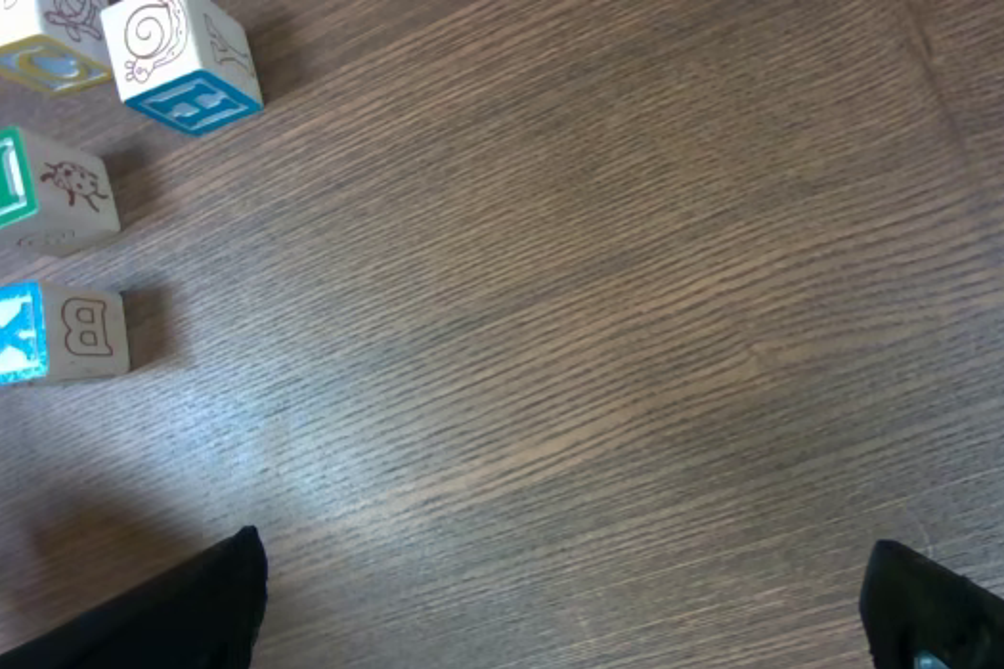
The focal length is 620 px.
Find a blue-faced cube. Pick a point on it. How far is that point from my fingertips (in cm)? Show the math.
Where the fingertips would meet: at (563, 569), depth ~ 9.5 cm
Blue-faced cube: at (44, 331), depth ~ 18.8 cm
Ahead = object depth - fingertip depth = 18.8 - 9.5 = 9.3 cm
Right of the fingertips ~ -15.9 cm
Down from the fingertips ~ -3.8 cm
Distance = sqrt(ahead**2 + right**2 + down**2) = sqrt(9.3**2 + (-15.9)**2 + (-3.8)**2) = 18.8 cm
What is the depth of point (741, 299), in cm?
18.7
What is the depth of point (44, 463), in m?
0.221
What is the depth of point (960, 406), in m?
0.177
